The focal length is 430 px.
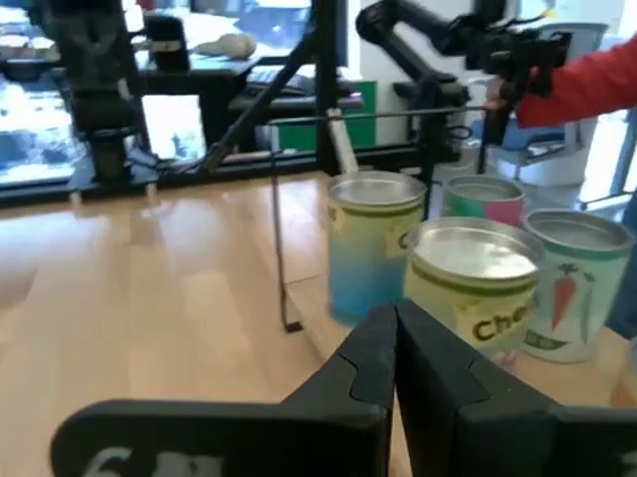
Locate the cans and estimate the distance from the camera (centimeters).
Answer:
(473,286), 18.0 centimeters

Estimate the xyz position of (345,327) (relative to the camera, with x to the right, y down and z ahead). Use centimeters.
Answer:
(2.0, 6.5, 31.1)

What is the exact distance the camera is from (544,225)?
27.1cm

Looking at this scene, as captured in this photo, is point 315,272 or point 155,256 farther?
point 155,256

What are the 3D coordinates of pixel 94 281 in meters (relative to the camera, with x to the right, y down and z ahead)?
(-0.236, 0.046, 0.470)

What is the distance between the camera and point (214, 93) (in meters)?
1.118

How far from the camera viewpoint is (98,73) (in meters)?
0.465

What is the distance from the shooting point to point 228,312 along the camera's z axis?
0.413 meters

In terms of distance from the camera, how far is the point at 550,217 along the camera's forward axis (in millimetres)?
277

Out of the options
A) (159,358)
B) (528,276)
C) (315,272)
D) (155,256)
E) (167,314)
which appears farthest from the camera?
(155,256)

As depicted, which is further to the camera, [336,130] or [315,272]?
[336,130]

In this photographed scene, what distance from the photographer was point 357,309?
0.978 ft

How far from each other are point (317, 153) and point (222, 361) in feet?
1.794

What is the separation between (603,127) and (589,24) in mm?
918

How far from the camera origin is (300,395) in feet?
0.200

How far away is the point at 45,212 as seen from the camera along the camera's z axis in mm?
650

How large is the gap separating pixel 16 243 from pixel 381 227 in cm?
50.8

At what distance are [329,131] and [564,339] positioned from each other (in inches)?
23.81
